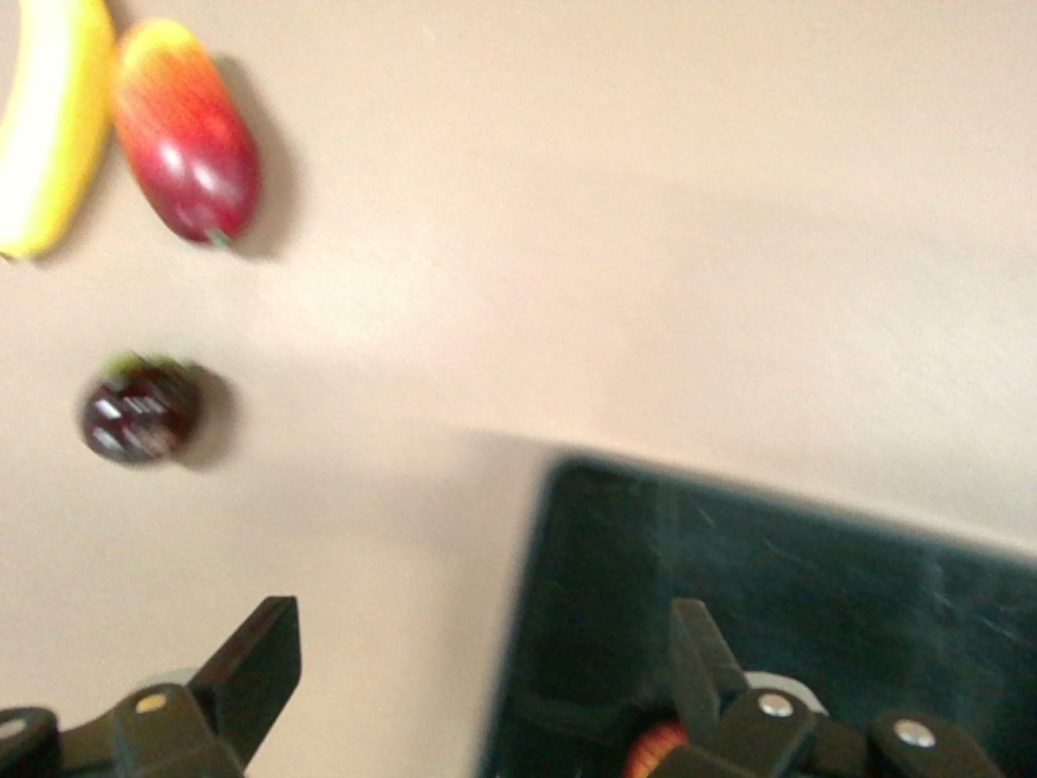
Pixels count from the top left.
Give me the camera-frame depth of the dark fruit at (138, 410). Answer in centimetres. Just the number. 33.3
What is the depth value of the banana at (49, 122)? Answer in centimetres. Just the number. 36.1
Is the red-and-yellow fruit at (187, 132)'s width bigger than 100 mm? No
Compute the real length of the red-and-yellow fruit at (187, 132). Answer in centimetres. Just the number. 12.1
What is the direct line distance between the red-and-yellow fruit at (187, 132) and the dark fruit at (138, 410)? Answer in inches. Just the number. 5.8
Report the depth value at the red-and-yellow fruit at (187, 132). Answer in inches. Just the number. 12.5
